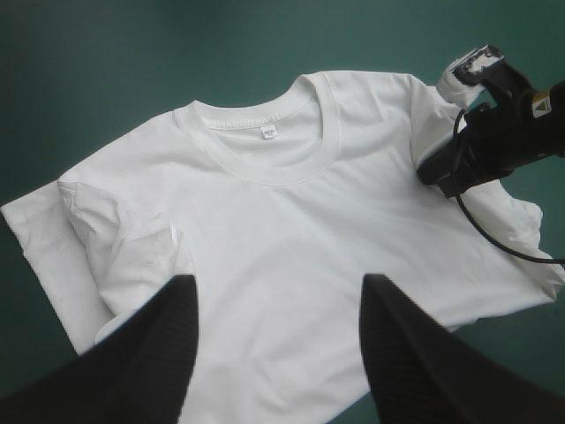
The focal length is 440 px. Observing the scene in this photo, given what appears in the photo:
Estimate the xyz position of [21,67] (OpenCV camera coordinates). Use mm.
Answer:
(-262, -125, 450)

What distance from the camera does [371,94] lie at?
540 millimetres

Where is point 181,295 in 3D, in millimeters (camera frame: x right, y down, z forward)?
(-23, 24, 101)

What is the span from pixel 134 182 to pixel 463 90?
32.0 cm

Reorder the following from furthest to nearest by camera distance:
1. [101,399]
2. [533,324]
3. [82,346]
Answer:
[533,324], [82,346], [101,399]

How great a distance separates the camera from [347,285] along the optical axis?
447 millimetres

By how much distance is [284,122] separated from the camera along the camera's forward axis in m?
0.50

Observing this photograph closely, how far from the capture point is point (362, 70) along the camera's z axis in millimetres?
557

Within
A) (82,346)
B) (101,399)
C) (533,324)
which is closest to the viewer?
(101,399)

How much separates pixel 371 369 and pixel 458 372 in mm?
40

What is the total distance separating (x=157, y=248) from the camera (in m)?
0.39

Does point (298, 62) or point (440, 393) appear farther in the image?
point (298, 62)

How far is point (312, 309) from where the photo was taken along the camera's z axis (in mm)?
430

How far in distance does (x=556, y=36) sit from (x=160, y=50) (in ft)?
1.94

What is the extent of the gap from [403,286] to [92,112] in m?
0.37

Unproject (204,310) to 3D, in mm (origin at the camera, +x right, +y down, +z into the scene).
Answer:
(-69, 112, 406)

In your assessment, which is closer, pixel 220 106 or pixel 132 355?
pixel 132 355

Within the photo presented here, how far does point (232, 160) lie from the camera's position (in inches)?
18.50

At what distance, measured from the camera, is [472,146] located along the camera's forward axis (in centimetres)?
42.9

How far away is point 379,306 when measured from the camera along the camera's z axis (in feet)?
0.33

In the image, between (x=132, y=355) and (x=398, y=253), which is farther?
(x=398, y=253)

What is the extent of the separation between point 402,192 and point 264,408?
0.27m

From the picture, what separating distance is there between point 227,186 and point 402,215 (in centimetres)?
19.9
